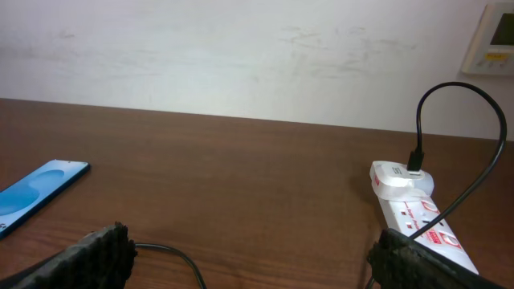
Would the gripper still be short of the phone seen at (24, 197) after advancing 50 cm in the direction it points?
nope
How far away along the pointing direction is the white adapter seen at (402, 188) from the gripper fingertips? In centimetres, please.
about 21.0 cm
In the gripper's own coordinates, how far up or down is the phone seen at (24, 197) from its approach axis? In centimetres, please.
down by 14.4 cm
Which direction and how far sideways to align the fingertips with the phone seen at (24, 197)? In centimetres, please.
left by 31.8 cm
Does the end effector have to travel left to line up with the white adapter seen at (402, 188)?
nope
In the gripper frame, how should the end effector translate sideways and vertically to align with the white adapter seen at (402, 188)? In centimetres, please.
right by 19.0 cm; down by 12.0 cm
